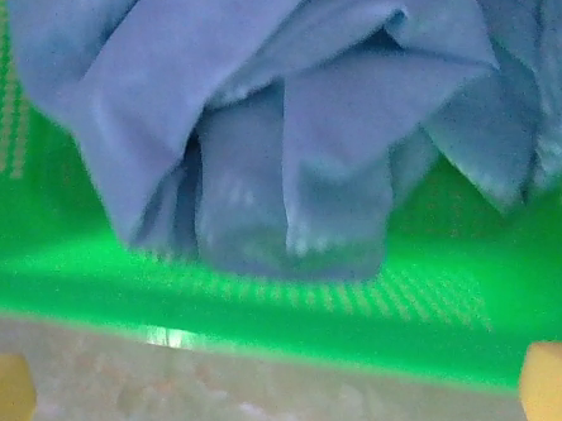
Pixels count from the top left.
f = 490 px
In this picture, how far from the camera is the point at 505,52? Roughly 21.6 centimeters from the viewpoint.
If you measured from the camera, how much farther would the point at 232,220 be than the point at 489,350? 5.8 centimeters farther.
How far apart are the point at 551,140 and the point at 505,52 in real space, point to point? Straight line: 4.4 centimeters.
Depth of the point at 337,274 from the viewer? Close to 22.6 centimeters.
